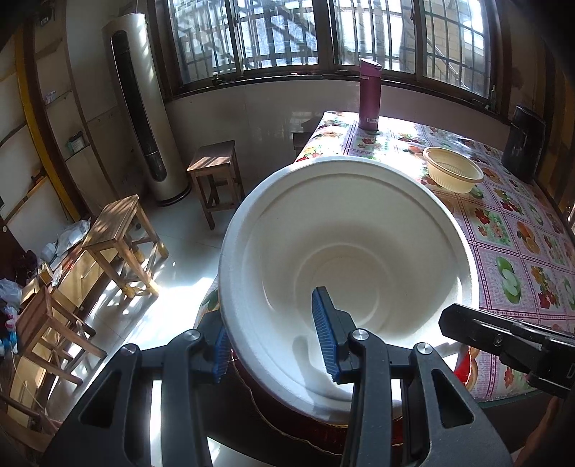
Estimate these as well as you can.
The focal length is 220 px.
Can you tell how far the large white bowl at 345,258 is from the camera? A rough figure will do. Answer in a sentence. The photo places the large white bowl at 345,258 at a depth of 0.2 meters.
What distance separates point 113,154 from the camera? A rough figure will do. Answer in a sentence. The range from the camera to point 113,154 is 1.3 meters.
Pick the nearer of point 343,148 and point 257,85. Answer in a sentence. Out of point 343,148 and point 257,85, closest to the camera is point 343,148.
Point 251,157 — depth? A rough figure will do. Answer in a sentence. Along the camera's viewing axis, point 251,157 is 1.6 meters out.
Is point 244,78 or point 174,183 the nearer one? Answer in a sentence. Of point 244,78 and point 174,183, the one in front from the camera's view is point 244,78.
